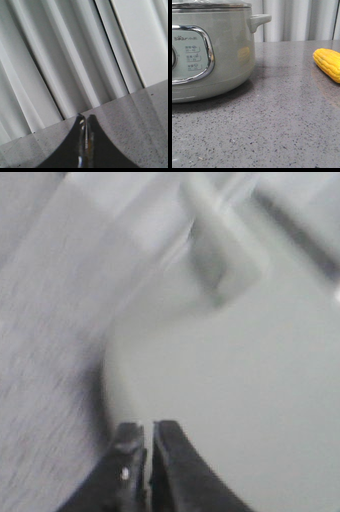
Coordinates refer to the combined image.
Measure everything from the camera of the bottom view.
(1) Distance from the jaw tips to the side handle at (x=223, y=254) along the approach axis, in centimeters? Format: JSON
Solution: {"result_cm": 11.8}
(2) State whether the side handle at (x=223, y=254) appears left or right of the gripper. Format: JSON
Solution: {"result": "right"}
